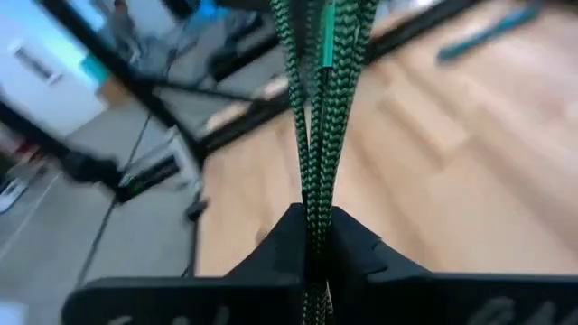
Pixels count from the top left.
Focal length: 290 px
how far between pixel <214, 181> and pixel <74, 78>
In inches, please. Number only. -> 208.7
how far between pixel <78, 91> and pixel <493, 208>
In inches, please. Number only. -> 228.7
how far between pixel <32, 287> and pixel <558, 19>
In inches, please. Number only. -> 135.8
what depth is pixel <214, 181> at
In inches, please. Number only. -> 24.7
From where this photo was taken, how far away is pixel <78, 91> (inches)? Number only. -> 184.7
